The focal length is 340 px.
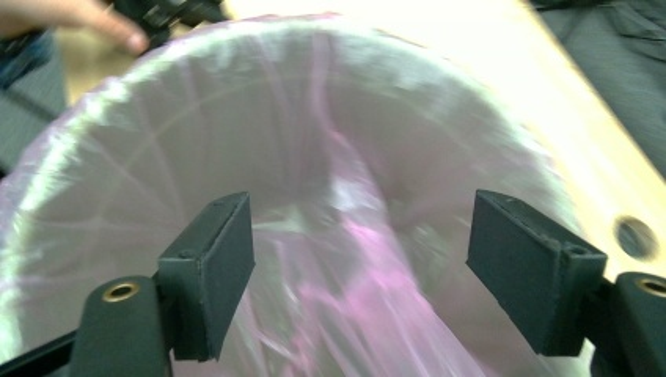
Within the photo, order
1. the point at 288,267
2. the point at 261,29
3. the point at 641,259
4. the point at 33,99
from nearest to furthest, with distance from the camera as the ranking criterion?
the point at 261,29, the point at 288,267, the point at 641,259, the point at 33,99

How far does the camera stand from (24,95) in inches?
40.79

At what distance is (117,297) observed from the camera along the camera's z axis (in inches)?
2.42

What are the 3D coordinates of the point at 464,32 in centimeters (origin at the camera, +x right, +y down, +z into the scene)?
(17.9, -21.2, 46.2)

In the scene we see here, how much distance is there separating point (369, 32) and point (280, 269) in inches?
8.52

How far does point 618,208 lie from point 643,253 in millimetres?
53

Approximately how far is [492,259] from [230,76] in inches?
6.17

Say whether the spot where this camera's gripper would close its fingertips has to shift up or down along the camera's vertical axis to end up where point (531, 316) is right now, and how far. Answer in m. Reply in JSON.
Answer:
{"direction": "down", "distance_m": 0.022}

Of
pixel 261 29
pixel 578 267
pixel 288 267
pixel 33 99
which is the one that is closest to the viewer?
pixel 578 267

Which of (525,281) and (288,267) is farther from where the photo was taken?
(288,267)

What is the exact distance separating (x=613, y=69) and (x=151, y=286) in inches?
73.20

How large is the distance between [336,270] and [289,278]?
0.043m

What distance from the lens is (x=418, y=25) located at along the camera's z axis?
45.6 cm

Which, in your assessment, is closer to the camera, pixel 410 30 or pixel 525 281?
pixel 525 281

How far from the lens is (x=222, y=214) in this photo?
0.286 ft

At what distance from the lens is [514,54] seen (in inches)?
18.02

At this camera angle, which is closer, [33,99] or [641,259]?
[641,259]

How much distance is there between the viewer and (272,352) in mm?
290

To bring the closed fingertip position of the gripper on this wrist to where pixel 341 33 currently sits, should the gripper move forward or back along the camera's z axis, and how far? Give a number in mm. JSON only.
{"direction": "forward", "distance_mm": 60}

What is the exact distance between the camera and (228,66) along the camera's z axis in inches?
7.05

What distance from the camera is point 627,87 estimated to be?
54.00 inches

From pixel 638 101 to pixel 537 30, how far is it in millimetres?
1274

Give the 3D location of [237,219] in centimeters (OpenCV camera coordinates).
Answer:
(-2.5, 0.8, 9.0)

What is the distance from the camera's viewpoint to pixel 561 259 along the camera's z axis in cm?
6.8

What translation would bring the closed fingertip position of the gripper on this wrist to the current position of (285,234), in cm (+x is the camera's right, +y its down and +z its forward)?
(-5.3, 3.7, 20.5)

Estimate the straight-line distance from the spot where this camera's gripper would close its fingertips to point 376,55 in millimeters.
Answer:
104

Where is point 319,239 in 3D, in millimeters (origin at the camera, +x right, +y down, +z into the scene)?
(-12, 47, 315)
